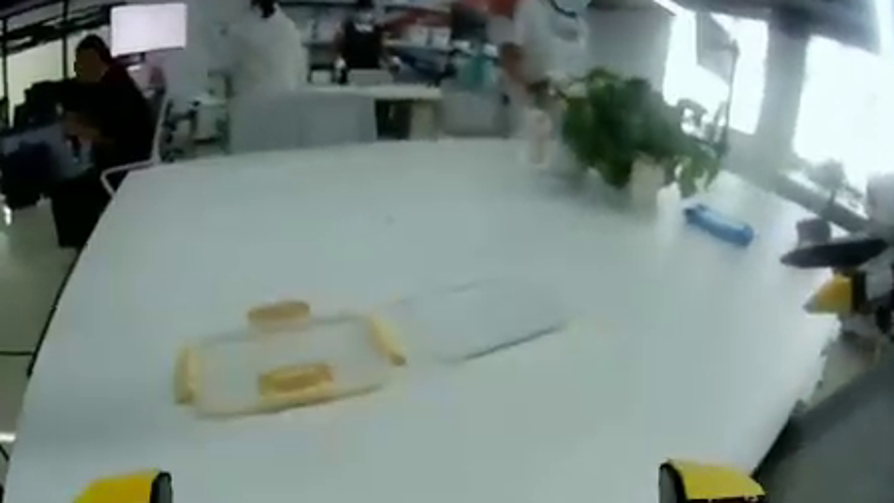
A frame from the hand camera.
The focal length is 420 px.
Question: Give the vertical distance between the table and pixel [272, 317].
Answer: 2.3 centimeters

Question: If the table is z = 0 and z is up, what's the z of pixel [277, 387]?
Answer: 2.2 centimeters

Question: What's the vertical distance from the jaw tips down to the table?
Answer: 14.9 centimeters

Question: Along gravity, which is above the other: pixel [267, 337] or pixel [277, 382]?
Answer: pixel [277, 382]

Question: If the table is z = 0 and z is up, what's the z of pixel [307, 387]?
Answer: 1.6 centimeters

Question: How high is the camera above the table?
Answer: 25.4 centimeters

